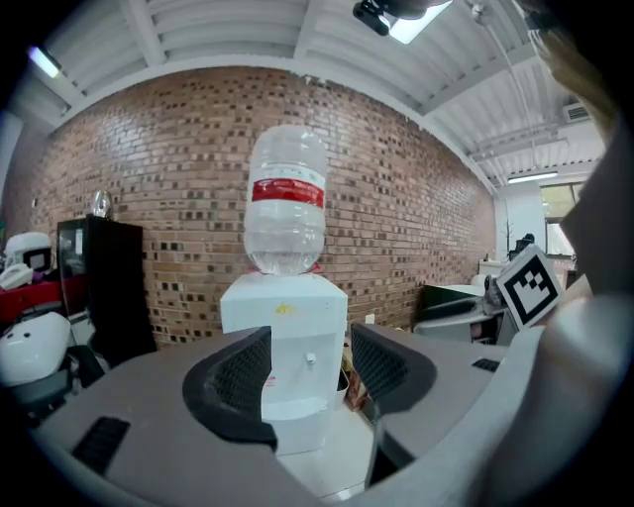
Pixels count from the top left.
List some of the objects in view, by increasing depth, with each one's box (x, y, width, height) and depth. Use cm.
white water dispenser: [220, 272, 127, 183], 32.8 cm
clear plastic water bottle: [245, 125, 83, 150], 35.4 cm

